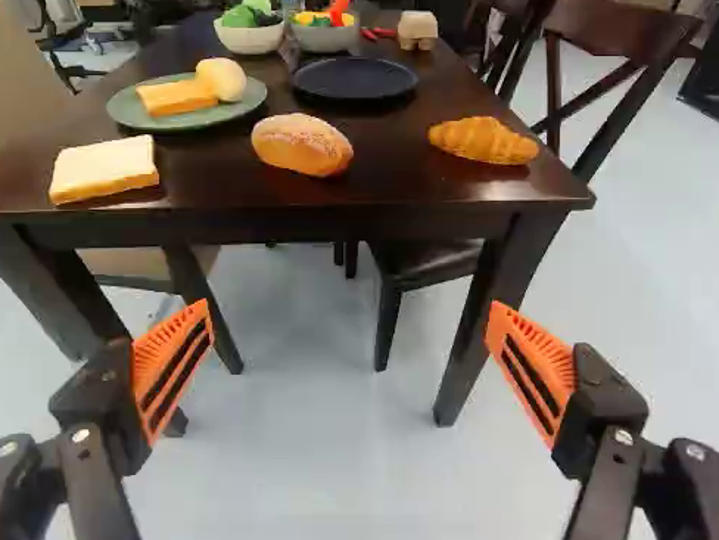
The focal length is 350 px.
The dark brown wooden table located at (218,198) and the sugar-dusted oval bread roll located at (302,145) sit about 11.4 cm from each other.
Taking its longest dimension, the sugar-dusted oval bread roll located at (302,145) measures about 12.7 cm.
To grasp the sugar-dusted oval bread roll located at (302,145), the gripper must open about 6.9 cm.
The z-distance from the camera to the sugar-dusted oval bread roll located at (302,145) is 41.0 cm.
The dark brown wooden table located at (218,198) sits 40.2 cm from the camera.
